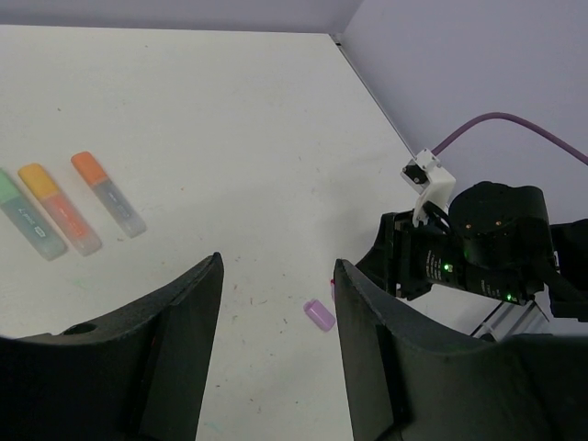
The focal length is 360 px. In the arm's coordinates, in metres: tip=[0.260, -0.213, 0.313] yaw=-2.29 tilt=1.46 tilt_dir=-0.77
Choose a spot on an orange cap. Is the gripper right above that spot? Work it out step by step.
Orange cap: at (84, 163)
Spot straight below the gripper: (158, 373)
Gap right in the picture: about -0.135 m
Gap up in the picture: about 0.217 m
Picture right, in the arm's axes = (cos(yaw), sin(yaw)) = (cos(-2.29), sin(-2.29)) = (-0.659, -0.752)
Picture up, in the arm's axes = (-sin(yaw), cos(yaw)) = (0.752, -0.659)
Move = gap right * picture right + gap up * picture up = -0.135 * (-0.659, -0.752) + 0.217 * (0.752, -0.659) = (0.252, -0.041) m
Goal = tip + move = (0.260, -0.213) + (0.252, -0.041) = (0.512, -0.254) m
Distance to move = sqrt(0.252^2 + (-0.041)^2) = 0.255 m
Lined up (within 0.02 m)? 0.255 >= 0.02, so no
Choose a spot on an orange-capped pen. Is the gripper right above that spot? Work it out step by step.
Orange-capped pen: at (33, 175)
Spot straight below the gripper: (158, 373)
Gap right in the picture: about -0.176 m
Gap up in the picture: about 0.183 m
Picture right, in the arm's axes = (cos(yaw), sin(yaw)) = (cos(-2.29), sin(-2.29)) = (-0.659, -0.752)
Picture up, in the arm's axes = (-sin(yaw), cos(yaw)) = (0.752, -0.659)
Move = gap right * picture right + gap up * picture up = -0.176 * (-0.659, -0.752) + 0.183 * (0.752, -0.659) = (0.254, 0.012) m
Goal = tip + move = (0.260, -0.213) + (0.254, 0.012) = (0.514, -0.201) m
Distance to move = sqrt(0.254^2 + 0.012^2) = 0.254 m
Lined up (within 0.02 m)? 0.254 >= 0.02, so no
